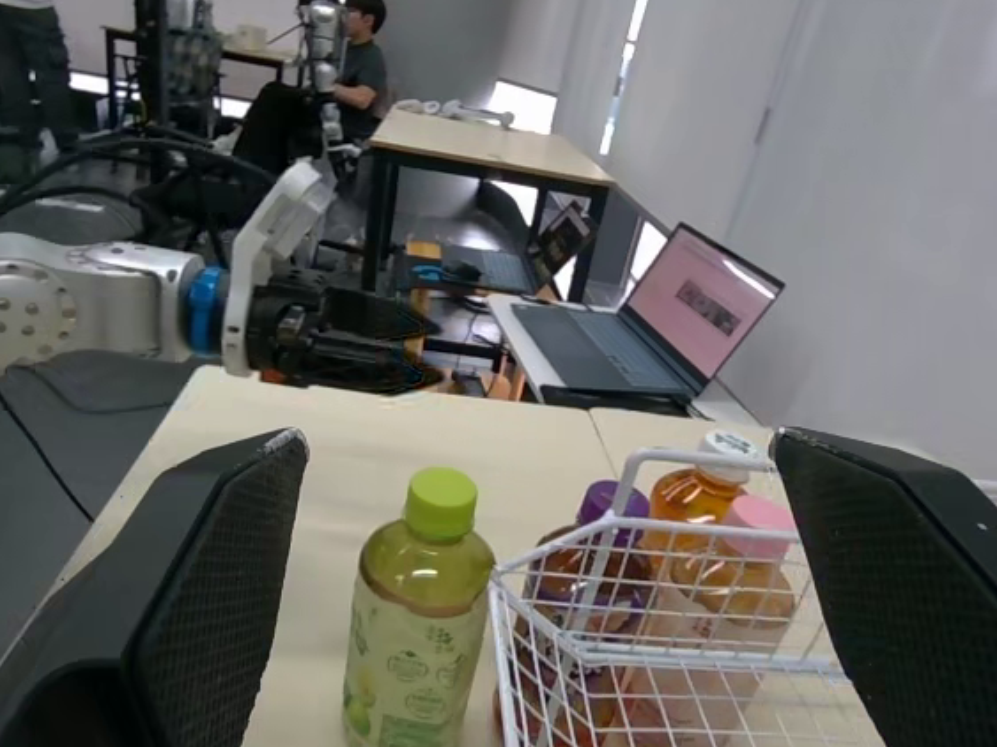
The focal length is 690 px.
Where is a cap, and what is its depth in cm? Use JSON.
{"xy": [440, 496], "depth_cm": 30.5}
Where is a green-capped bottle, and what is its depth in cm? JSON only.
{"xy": [420, 608], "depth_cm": 30.1}
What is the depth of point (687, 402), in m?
1.073
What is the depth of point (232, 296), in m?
0.356
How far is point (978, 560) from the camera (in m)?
0.064
